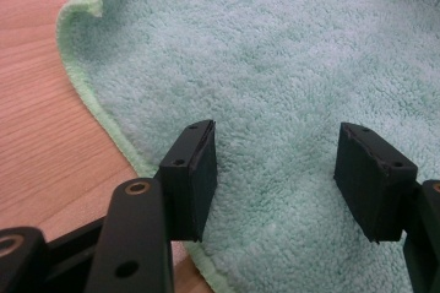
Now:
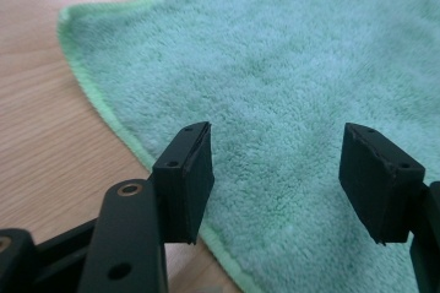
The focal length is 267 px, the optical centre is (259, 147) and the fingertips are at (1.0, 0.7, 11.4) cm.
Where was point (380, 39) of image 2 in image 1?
[386, 30]
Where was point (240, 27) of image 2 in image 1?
[236, 12]
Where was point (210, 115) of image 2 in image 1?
[194, 101]
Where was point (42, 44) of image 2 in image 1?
[29, 22]
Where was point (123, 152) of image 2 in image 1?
[104, 142]
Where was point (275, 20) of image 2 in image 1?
[274, 6]
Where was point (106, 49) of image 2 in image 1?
[96, 27]
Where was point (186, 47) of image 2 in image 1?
[177, 29]
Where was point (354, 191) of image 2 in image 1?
[349, 190]
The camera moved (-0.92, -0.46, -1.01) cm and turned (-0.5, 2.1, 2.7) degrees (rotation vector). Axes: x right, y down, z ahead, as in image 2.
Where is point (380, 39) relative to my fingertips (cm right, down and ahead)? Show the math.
Match in image 1: (386, 30)
Lens distortion: small
With the camera's turn undone = (386, 30) rotated by (0.5, -2.1, -2.7) degrees = (369, 24)
Parallax in y = 24 − 39 = -15 px
Pixels from centre = 24 − 147 = -123 px
Depth = (focal length × move down − pixels from centre × move ahead) ÷ parallax = (267 × (-0.46) − (-123) × (-1.01)) ÷ (-15) = (-122.82 − 124.23) ÷ (-15) = -247.05 ÷ (-15) = 16.5 cm
Right of the camera = (x − centre x) × depth ÷ focal length = (380 − 259) × 16.5 ÷ 267 = 7.5 cm
Down from the camera = (y − centre y) × depth ÷ focal length = (39 − 147) × 16.5 ÷ 267 = -6.7 cm
Offset = (right, down, depth) − fingertips = (7.5, -6.7, 16.5) − (1.0, 0.7, 11.4) = (6.5, -7.4, 5.1) cm
Between the fingers? no
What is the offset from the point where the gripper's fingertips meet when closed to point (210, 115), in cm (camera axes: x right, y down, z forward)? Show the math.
Match in image 1: (194, 101)
Lens distortion: small
With the camera's turn undone = (194, 101) rotated by (0.5, -2.1, -2.7) degrees = (181, 102)
Parallax in x = 181 − 210 = -29 px
Pixels from centre = 181 − 259 = -78 px
Depth = (focal length × move right − pixels from centre × move ahead) ÷ parallax = (267 × (-0.92) − (-78) × (-1.01)) ÷ (-29) = (-245.64 − 78.78) ÷ (-29) = -324.42 ÷ (-29) = 11.2 cm
Right of the camera = (x − centre x) × depth ÷ focal length = (210 − 259) × 11.2 ÷ 267 = -2.1 cm
Down from the camera = (y − centre y) × depth ÷ focal length = (115 − 147) × 11.2 ÷ 267 = -1.3 cm
Offset = (right, down, depth) − fingertips = (-2.1, -1.3, 11.2) − (1.0, 0.7, 11.4) = (-3.1, -2.0, -0.2) cm
Between the fingers? no
